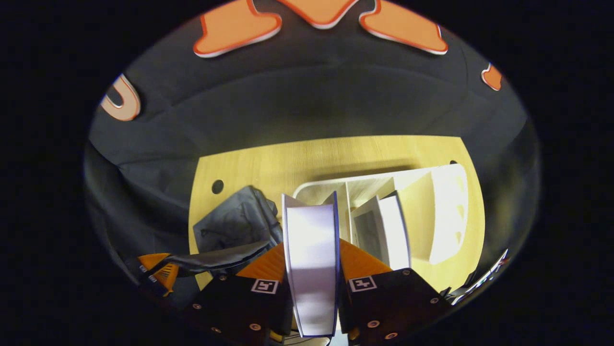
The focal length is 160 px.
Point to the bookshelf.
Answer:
[446,211]

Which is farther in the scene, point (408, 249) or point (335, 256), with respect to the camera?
point (408, 249)

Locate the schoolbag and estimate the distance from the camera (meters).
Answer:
(235,223), 0.358 meters

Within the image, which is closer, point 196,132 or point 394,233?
point 394,233

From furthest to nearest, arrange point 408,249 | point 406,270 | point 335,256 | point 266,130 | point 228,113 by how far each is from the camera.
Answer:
point 266,130 > point 228,113 > point 408,249 > point 335,256 > point 406,270

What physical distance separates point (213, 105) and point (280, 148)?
275 millimetres

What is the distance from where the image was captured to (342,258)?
0.10 m

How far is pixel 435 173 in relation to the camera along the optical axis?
206mm

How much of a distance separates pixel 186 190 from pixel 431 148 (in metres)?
1.07

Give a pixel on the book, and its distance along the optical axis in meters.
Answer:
(312, 269), 0.090 meters

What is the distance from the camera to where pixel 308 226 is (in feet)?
0.34

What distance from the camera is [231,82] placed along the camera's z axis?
194mm

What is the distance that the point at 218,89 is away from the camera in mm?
204

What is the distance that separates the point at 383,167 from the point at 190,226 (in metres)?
0.69

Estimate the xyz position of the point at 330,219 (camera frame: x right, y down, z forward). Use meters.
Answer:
(0.016, 0.034, 0.104)

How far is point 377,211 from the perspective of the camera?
170 mm

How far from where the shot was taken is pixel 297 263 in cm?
9.3

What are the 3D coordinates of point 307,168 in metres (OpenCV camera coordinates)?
(-0.002, -0.028, 0.450)

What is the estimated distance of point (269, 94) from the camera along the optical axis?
0.811 ft

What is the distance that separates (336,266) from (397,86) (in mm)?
335
